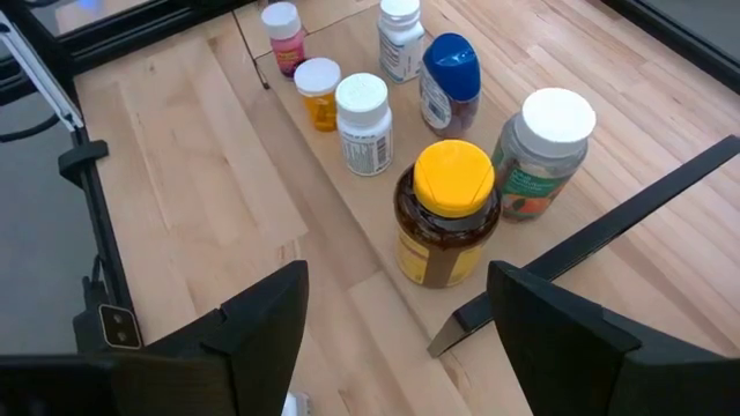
- the yellow cap @ [453, 168] or the white-capped medicine bottle @ [363, 110] nearest fingertips: The yellow cap.
